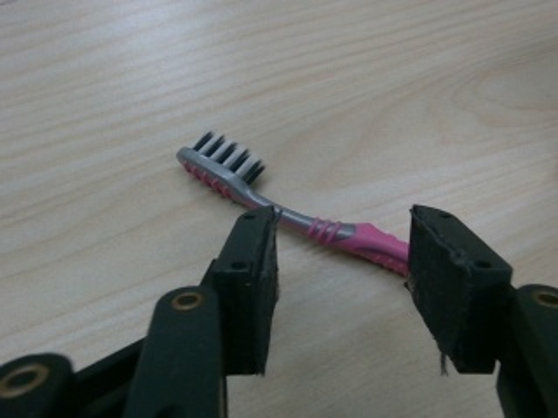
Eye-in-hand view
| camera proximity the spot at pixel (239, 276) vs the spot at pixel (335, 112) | The spot at pixel (239, 276). |
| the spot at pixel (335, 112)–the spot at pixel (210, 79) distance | 5.7 centimetres. |
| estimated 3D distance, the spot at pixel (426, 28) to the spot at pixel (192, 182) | 13.6 centimetres. |
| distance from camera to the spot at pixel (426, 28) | 18.1 centimetres. |
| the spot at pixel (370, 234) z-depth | 12.4 centimetres. |
